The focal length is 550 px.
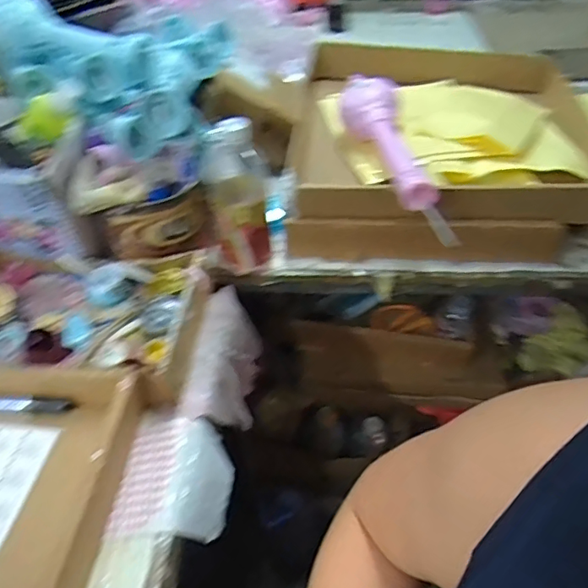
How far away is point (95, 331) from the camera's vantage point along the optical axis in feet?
2.003

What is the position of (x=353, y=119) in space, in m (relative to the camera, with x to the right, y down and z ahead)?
(0.084, -0.245, 0.773)

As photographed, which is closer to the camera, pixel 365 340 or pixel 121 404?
pixel 121 404

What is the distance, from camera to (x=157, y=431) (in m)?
0.536

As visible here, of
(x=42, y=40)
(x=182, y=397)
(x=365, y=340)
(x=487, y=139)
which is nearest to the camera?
(x=182, y=397)

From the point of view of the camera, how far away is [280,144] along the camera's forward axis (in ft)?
2.574

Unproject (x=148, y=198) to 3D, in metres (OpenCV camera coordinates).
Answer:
(-0.165, -0.108, 0.624)

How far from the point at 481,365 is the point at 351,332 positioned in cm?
22.2

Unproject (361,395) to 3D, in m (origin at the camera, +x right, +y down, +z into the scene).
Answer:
(0.116, 0.176, 0.956)

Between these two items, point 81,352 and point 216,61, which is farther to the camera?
point 216,61

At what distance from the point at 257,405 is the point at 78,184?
499mm

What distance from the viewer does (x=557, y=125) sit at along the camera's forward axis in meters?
0.830

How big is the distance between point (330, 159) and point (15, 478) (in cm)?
56.0

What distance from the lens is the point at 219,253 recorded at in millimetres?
706

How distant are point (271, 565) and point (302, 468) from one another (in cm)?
23.3

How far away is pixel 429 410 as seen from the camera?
992mm

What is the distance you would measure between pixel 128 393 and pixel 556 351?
886 millimetres

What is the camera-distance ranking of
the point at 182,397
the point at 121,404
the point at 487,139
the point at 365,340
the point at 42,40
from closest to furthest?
the point at 121,404
the point at 182,397
the point at 42,40
the point at 487,139
the point at 365,340

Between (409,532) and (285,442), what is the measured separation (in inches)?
28.34

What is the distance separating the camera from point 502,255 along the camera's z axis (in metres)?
0.717

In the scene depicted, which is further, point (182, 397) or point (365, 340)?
point (365, 340)

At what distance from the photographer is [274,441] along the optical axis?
974 millimetres

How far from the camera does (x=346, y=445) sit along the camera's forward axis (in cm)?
109.0
